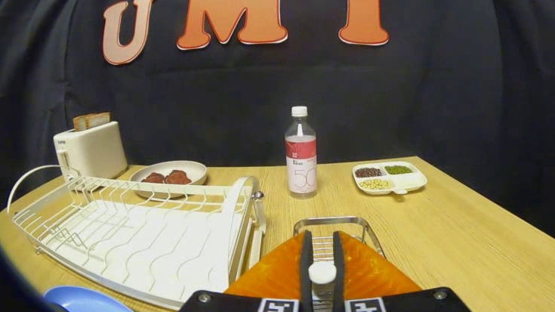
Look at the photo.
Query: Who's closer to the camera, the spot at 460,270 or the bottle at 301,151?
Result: spot at 460,270
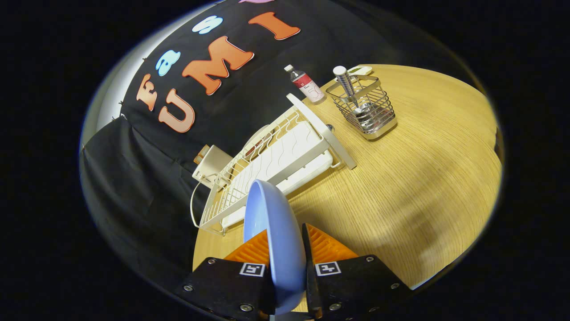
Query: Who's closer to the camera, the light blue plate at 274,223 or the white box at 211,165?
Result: light blue plate
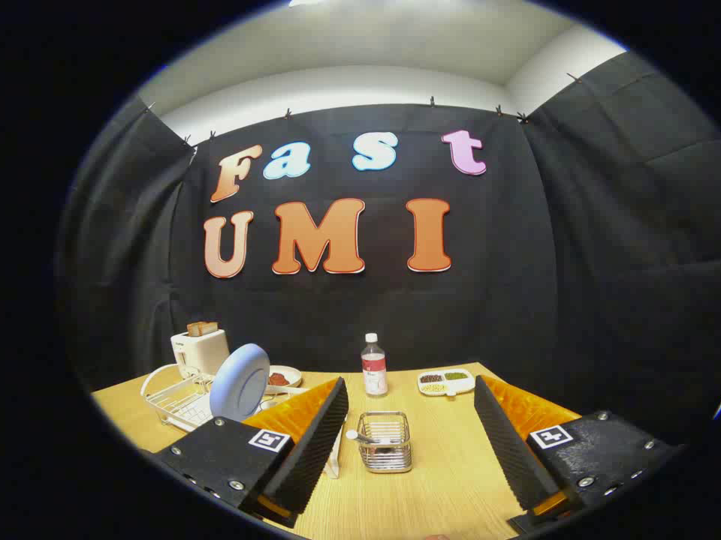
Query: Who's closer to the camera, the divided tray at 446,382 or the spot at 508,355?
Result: divided tray at 446,382
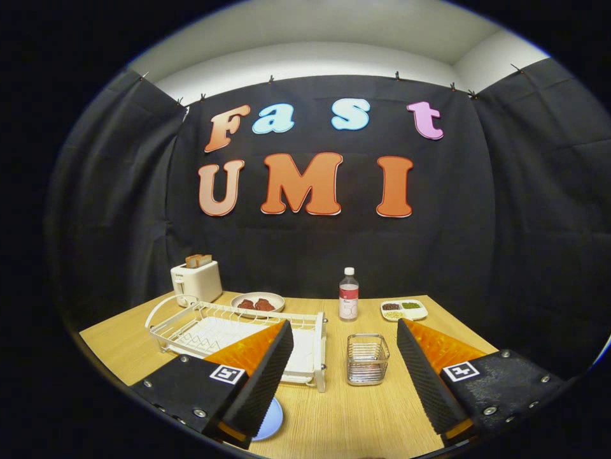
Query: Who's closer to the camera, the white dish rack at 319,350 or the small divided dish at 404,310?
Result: white dish rack
